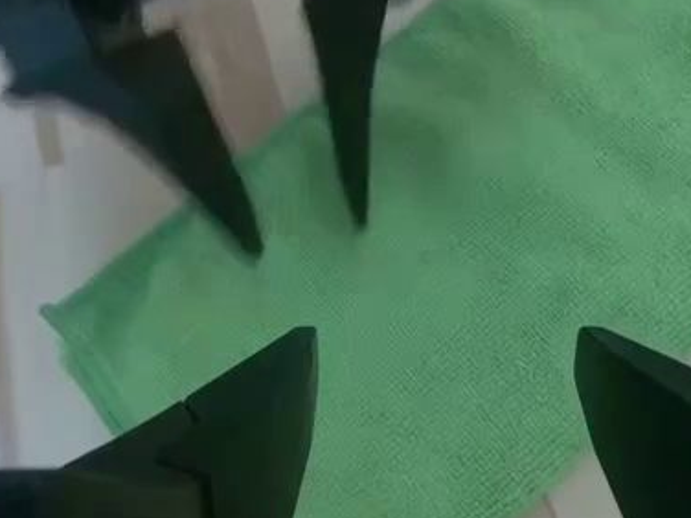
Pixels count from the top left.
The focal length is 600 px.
measured depth of the green cloth at [651, 92]:
0.206 metres
the green cloth at [651, 92] in-plane fingertip correction:
Right by 0.080 metres and up by 0.033 metres
